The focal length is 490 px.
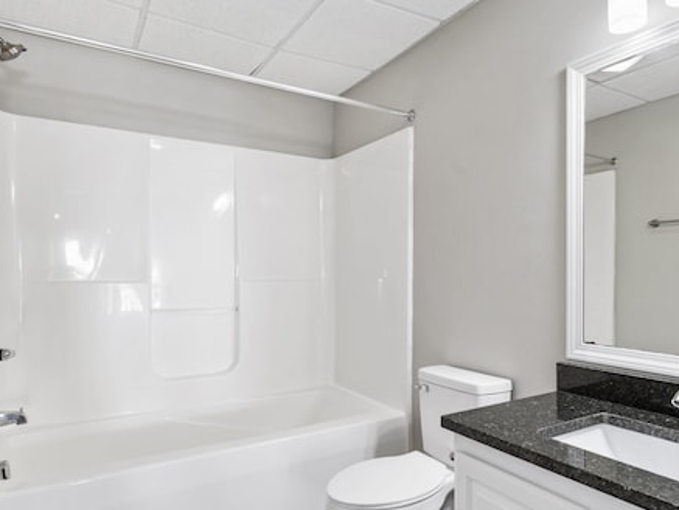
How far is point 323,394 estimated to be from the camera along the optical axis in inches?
122

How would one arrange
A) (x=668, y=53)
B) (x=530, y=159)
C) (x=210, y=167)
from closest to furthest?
(x=668, y=53)
(x=530, y=159)
(x=210, y=167)

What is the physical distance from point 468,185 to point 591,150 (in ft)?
2.01

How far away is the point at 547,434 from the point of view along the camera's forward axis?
4.11 feet

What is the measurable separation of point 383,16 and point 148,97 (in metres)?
1.43

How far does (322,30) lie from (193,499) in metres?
2.15

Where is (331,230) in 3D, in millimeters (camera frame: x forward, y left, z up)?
(3298, 44, 155)

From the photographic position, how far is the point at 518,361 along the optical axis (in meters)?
1.92

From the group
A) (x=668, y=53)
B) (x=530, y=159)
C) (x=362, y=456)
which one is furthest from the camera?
(x=362, y=456)

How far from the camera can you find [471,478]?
1.29 meters

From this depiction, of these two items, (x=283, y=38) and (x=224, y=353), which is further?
(x=224, y=353)

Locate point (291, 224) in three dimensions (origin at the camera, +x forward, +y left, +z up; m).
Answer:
(3.20, 0.30, 0.19)

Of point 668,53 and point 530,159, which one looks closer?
point 668,53

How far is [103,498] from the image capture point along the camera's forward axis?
186cm

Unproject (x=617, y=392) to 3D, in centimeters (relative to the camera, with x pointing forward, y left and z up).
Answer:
(148, -88, -43)

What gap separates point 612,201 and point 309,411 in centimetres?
213

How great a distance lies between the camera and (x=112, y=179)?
2.73 meters

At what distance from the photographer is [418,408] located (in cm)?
251

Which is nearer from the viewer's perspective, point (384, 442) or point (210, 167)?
point (384, 442)

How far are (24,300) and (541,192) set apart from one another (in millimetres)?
2444

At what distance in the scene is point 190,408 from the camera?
2.83m

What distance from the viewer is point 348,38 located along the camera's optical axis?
2462 millimetres

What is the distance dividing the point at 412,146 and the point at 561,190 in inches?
37.6
